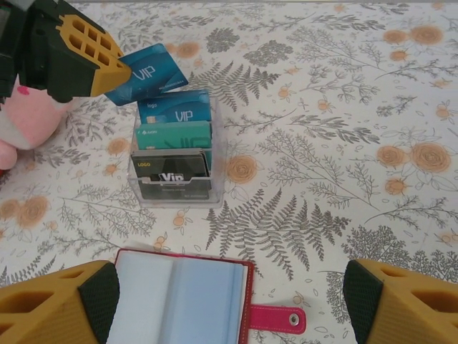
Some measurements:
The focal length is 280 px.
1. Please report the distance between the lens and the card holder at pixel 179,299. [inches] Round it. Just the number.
11
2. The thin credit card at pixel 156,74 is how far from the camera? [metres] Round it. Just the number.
0.27
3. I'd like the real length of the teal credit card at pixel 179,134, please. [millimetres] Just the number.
91
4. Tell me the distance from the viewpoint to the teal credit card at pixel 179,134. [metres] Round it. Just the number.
0.33
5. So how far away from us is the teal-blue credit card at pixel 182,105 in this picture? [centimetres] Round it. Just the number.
33
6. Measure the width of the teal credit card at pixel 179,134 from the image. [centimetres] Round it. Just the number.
3
